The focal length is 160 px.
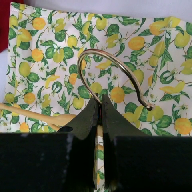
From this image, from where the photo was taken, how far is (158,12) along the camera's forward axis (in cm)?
26.0

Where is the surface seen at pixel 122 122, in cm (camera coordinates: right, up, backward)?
(1.5, -1.4, -8.8)

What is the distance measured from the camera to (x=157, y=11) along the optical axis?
0.26 meters

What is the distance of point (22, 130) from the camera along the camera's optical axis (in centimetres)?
30.1

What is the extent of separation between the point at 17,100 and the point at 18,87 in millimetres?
25

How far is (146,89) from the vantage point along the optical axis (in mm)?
250

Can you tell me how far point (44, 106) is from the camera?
0.930ft

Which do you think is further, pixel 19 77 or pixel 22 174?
pixel 19 77

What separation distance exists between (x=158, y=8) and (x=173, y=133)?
211 millimetres

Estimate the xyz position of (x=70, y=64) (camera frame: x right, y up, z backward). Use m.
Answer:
(-0.045, 0.058, -0.276)

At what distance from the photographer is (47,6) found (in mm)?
316

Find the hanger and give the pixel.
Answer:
[31,114]

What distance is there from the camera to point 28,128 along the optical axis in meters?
0.30

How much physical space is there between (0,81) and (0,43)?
83 millimetres

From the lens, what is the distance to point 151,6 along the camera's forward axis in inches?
10.44

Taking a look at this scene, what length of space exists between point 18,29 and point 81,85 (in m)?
0.16

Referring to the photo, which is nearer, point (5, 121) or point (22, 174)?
point (22, 174)
